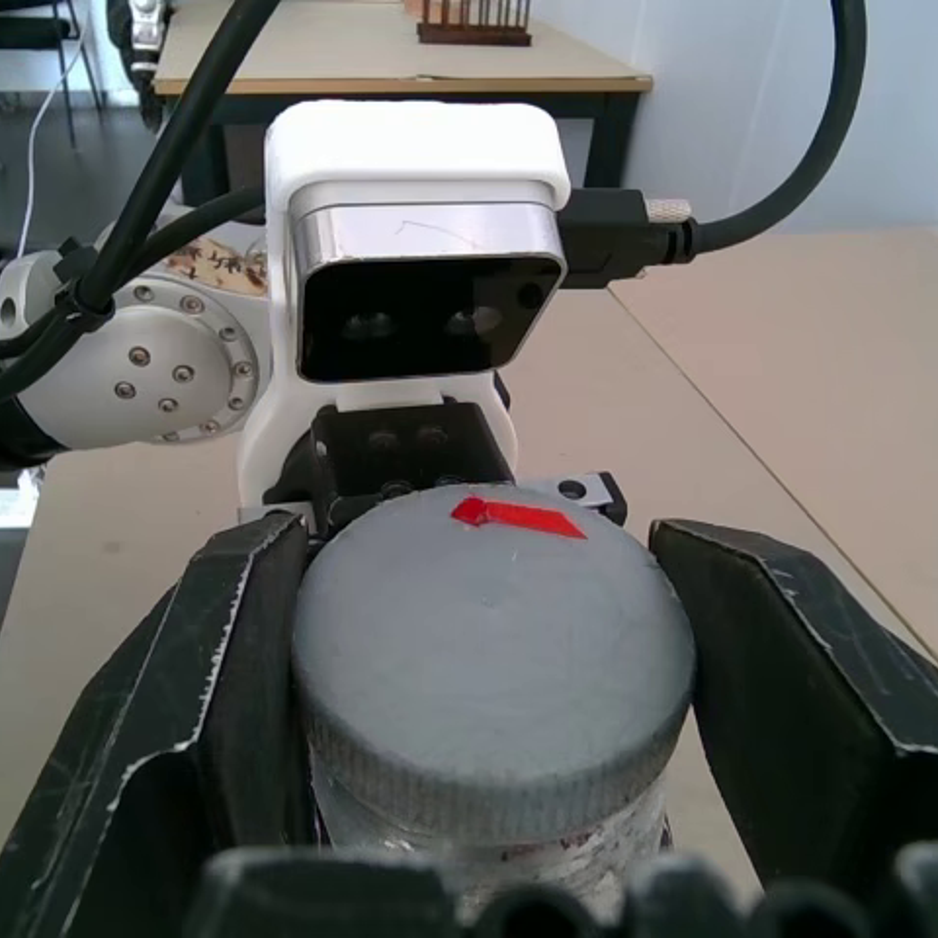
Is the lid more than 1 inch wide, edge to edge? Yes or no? yes
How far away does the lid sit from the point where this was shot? 3.3 inches
